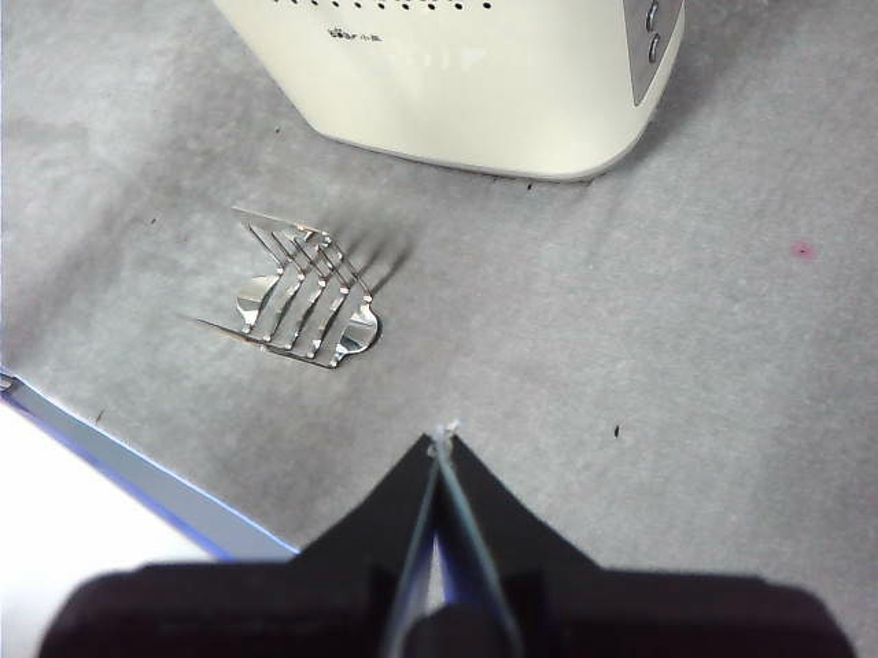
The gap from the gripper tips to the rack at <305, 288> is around 304 millimetres.
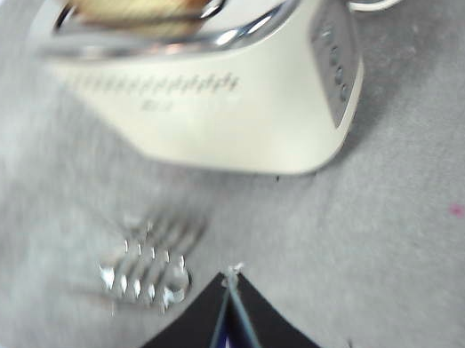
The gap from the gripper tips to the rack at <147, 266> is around 297 millimetres.
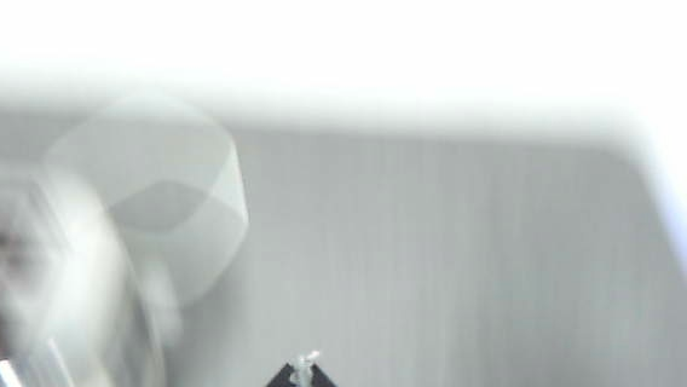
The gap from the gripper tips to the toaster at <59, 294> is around 274 millimetres.
